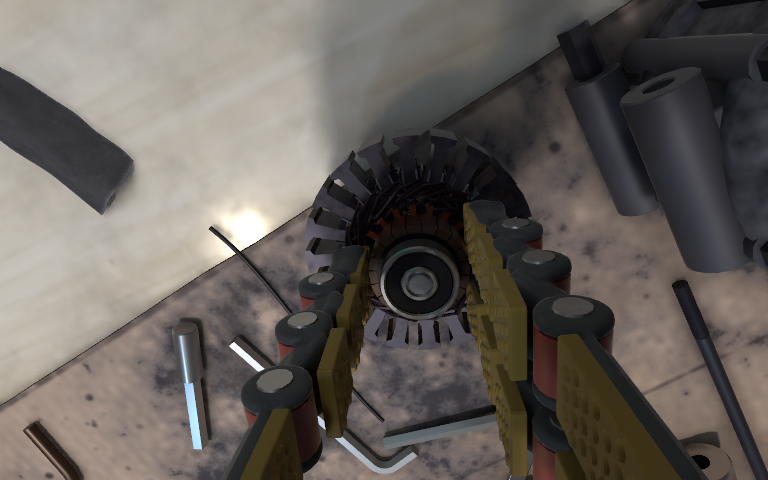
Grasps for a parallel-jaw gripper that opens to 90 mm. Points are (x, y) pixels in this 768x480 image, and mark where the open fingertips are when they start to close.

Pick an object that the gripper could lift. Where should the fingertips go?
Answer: [[167, 384], [228, 385]]

